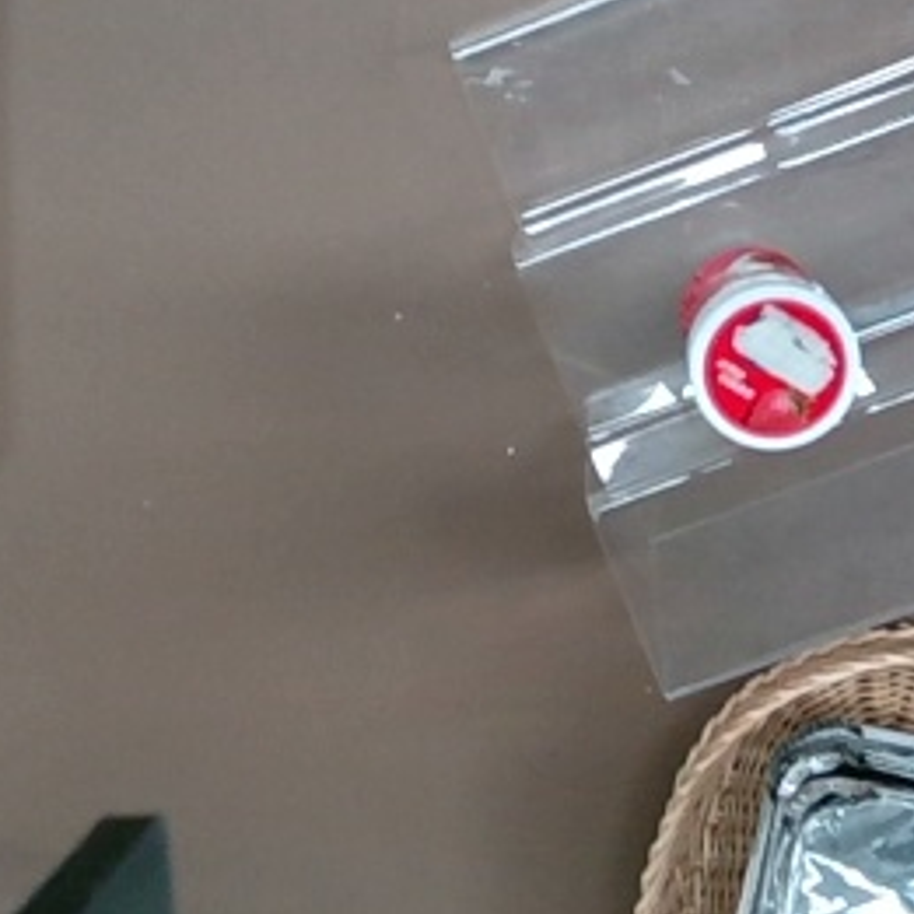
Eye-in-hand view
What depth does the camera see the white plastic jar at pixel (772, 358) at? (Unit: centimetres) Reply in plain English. Depth: 40.7 cm.
